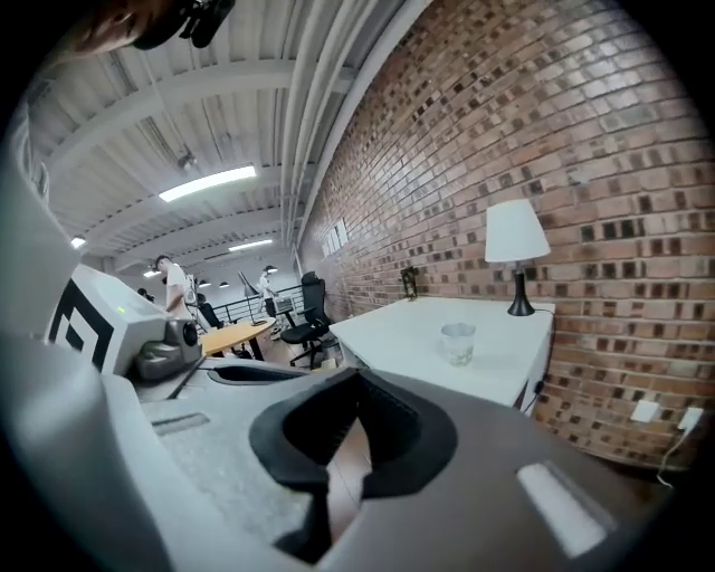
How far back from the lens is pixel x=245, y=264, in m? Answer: Depth: 4.307m.
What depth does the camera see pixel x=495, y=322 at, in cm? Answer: It's 46.2cm away.
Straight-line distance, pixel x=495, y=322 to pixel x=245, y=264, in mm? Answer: approx 5392mm
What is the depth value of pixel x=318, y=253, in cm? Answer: Depth: 327.1cm.
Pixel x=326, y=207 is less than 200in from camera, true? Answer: yes
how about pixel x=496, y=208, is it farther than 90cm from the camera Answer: no
